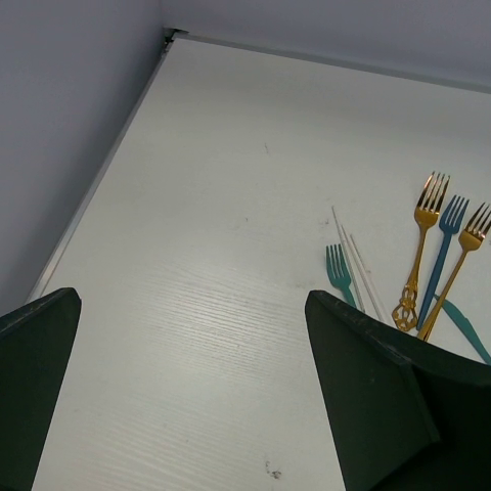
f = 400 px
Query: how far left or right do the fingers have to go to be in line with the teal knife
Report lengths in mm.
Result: Right: 269mm
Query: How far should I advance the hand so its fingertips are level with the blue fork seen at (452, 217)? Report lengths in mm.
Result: 250mm
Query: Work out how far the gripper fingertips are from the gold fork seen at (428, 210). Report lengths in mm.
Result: 428mm
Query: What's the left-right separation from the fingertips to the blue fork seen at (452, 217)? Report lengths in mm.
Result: Right: 296mm
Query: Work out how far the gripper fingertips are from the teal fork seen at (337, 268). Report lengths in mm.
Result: 332mm
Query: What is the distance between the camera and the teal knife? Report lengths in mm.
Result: 412mm
